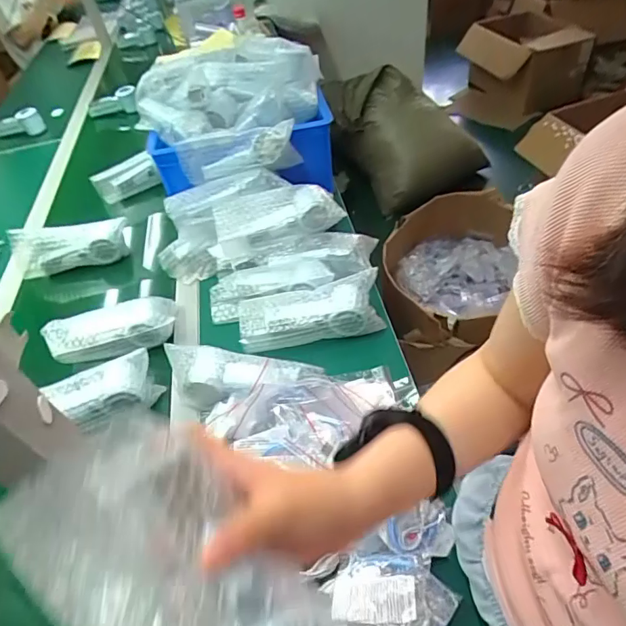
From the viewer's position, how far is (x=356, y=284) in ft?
2.252

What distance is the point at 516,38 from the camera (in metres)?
2.247

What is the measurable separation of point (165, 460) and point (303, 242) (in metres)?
0.581

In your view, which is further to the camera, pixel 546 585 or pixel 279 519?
pixel 546 585

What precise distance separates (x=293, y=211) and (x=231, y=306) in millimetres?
188

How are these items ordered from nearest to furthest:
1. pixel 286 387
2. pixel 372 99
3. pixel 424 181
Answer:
pixel 286 387
pixel 372 99
pixel 424 181

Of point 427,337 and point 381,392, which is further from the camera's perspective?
point 427,337

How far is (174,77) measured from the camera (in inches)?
34.86

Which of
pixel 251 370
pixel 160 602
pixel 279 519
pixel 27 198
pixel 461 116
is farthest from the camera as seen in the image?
pixel 461 116

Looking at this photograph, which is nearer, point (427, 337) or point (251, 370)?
point (251, 370)

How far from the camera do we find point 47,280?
0.901 meters

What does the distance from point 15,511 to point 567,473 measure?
26.6 cm

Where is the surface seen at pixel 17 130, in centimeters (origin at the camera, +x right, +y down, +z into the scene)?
(-85.3, -52.6, 134.3)

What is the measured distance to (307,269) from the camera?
2.383 feet

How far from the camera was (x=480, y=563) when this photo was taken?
42.1 cm

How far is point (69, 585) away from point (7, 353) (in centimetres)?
13.2

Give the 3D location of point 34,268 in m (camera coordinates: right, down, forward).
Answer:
(-0.526, -0.084, 0.880)

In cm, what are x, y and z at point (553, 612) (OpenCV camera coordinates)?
(15.3, 19.1, 29.7)

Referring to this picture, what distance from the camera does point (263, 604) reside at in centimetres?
22.9

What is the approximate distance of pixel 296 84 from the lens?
2.791 ft

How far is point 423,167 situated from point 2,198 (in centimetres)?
151.8

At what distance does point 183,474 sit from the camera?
245 mm

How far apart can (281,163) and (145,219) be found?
0.511 m
